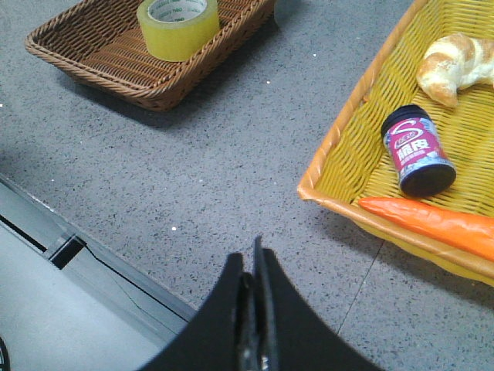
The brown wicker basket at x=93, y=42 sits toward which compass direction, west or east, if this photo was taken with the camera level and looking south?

east

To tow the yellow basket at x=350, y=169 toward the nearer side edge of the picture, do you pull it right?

yes

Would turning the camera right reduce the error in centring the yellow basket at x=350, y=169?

yes

